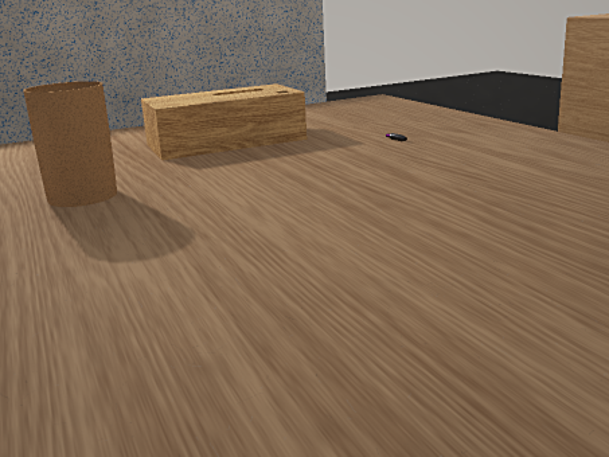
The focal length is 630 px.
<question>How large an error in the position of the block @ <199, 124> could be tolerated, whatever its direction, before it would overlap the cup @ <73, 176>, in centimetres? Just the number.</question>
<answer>12.4</answer>
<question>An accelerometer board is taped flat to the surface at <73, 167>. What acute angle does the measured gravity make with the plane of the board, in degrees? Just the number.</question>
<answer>2</answer>
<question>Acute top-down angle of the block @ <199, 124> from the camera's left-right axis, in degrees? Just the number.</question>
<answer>23</answer>
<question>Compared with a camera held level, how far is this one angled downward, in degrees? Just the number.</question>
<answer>20</answer>
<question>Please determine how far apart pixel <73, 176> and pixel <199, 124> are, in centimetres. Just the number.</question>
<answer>23.9</answer>
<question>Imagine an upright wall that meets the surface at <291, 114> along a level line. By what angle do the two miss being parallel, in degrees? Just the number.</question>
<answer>0</answer>
